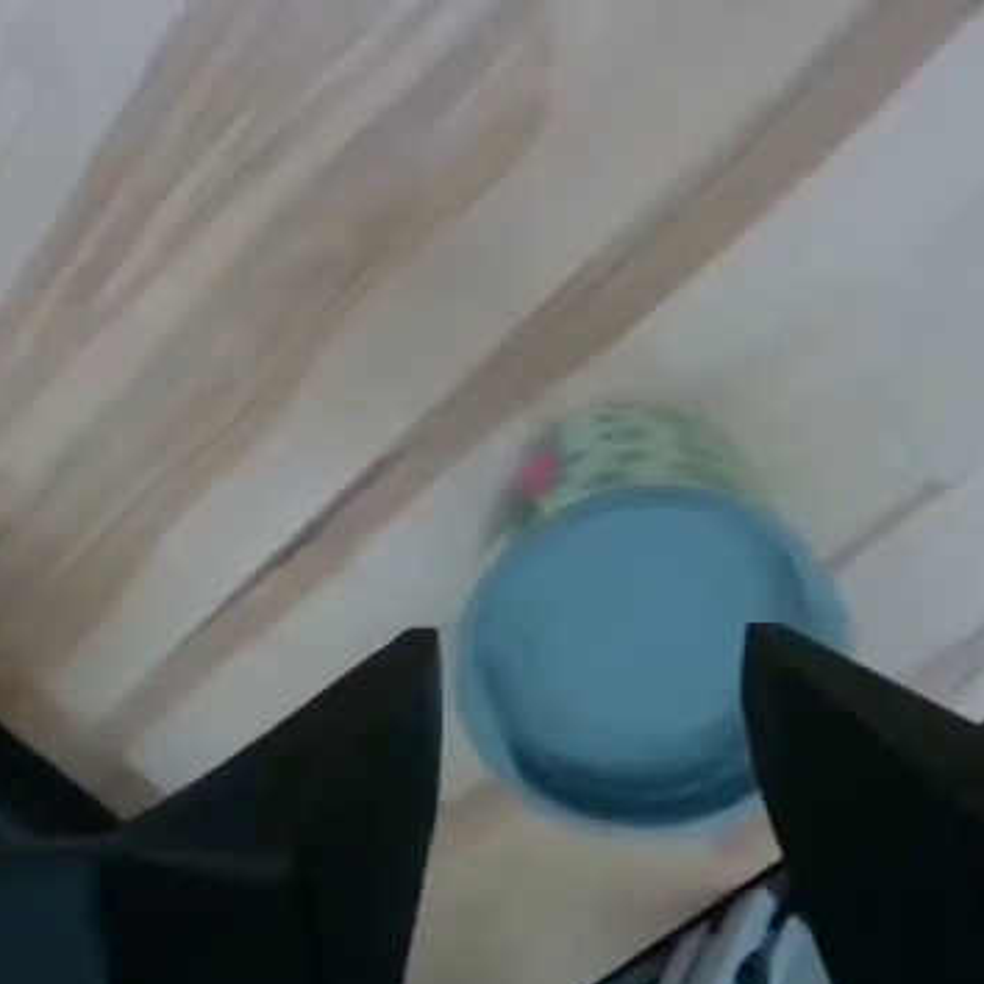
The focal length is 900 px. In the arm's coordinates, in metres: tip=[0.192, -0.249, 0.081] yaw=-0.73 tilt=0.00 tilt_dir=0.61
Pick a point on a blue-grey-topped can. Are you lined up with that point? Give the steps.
Blue-grey-topped can: at (651, 557)
Going straight down, the gripper lands at: (573, 551)
Offset right in the image ≈ 0.012 m
Offset up in the image ≈ -0.001 m
Image right, in the arm's axes = (cos(yaw), sin(yaw)) = (cos(-0.73), sin(-0.73)) = (0.745, -0.667)
Image up, in the arm's axes = (-sin(yaw), cos(yaw)) = (0.667, 0.745)
Move = offset right · image right + offset up · image up = 0.012 · (0.745, -0.667) + (-0.001) · (0.667, 0.745) = (0.008, -0.009) m
Target = tip + move = (0.192, -0.249) + (0.008, -0.009) = (0.200, -0.258) m
Length of the move = √(0.008² + (-0.009)²) = 0.012 m
Lined up (within 0.02 m)? 0.012 < 0.02, so yes
